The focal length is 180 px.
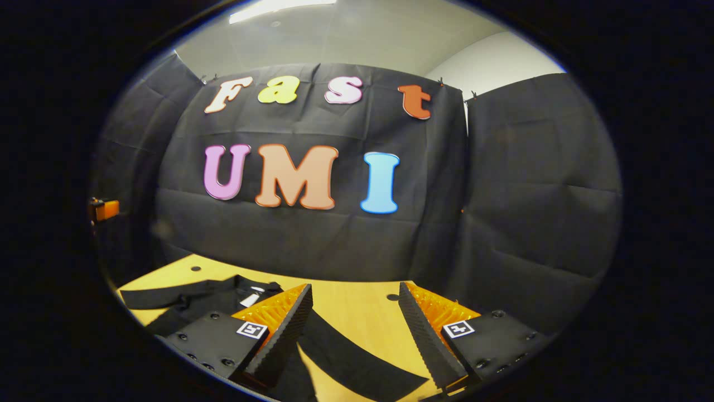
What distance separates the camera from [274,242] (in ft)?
2.49

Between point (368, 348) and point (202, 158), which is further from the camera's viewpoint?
point (202, 158)

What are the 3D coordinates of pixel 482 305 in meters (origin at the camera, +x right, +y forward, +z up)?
(0.639, 0.631, -0.481)

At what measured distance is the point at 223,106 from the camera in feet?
2.15

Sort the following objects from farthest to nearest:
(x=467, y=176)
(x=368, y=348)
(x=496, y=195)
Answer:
(x=467, y=176) → (x=496, y=195) → (x=368, y=348)

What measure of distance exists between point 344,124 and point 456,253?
36.97 inches

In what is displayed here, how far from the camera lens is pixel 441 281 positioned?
2.945 feet

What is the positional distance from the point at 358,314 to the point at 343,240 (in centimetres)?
37.2

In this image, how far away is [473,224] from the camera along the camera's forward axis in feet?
2.62

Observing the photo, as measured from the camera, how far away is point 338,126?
2.385ft

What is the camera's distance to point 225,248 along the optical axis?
0.73 meters

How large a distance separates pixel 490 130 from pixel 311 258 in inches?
44.63

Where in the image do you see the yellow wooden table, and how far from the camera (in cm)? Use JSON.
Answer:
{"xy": [357, 310], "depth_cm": 52.0}

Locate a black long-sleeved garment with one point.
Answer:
(206,299)

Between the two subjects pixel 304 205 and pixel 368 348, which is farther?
pixel 304 205

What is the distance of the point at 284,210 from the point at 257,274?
1.107 ft

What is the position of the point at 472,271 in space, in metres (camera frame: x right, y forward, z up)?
(0.619, 0.757, -0.304)

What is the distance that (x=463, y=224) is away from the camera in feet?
2.83

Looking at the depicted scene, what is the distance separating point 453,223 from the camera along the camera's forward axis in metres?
0.85
